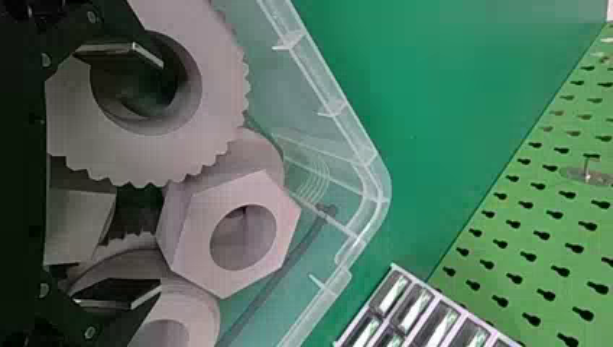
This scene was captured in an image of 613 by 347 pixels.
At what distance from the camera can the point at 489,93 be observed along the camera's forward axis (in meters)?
0.556

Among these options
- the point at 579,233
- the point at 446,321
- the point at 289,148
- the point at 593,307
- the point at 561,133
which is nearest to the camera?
the point at 289,148

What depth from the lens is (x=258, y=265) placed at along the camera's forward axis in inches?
9.07

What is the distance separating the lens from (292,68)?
0.165 meters

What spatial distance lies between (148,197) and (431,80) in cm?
39.8

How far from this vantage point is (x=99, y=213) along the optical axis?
17.7cm

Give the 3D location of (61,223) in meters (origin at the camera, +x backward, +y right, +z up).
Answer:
(-0.166, -0.133, -0.025)

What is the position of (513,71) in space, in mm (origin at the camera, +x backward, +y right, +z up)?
(-585, 390, 199)

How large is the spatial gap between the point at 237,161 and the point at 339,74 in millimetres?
177

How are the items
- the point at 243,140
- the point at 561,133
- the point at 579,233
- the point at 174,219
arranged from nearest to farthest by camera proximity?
1. the point at 174,219
2. the point at 243,140
3. the point at 579,233
4. the point at 561,133

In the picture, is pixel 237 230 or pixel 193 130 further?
pixel 237 230

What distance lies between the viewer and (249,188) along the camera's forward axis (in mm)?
205

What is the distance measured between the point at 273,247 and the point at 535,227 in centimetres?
58.7

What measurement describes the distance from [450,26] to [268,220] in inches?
15.44

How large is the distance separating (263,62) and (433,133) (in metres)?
0.383

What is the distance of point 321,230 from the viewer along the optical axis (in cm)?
25.8

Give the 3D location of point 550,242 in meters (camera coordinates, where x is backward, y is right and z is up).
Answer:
(-0.566, 0.444, -0.121)

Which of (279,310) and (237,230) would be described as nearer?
(279,310)

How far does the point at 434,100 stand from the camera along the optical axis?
0.470m

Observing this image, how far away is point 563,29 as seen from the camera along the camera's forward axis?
0.652 m

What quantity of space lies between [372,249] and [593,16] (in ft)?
2.551

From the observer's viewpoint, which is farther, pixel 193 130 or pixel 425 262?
pixel 425 262

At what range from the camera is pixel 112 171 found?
153 millimetres
